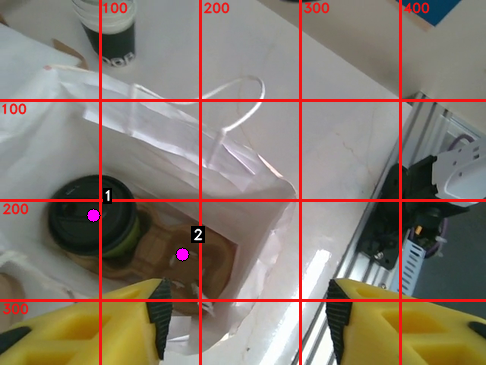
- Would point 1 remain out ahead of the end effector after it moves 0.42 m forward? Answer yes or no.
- No.
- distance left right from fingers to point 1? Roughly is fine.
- Left by 0.16 m.
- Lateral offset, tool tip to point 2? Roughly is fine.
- Left by 0.09 m.
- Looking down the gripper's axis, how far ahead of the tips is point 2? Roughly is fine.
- About 0.27 m.
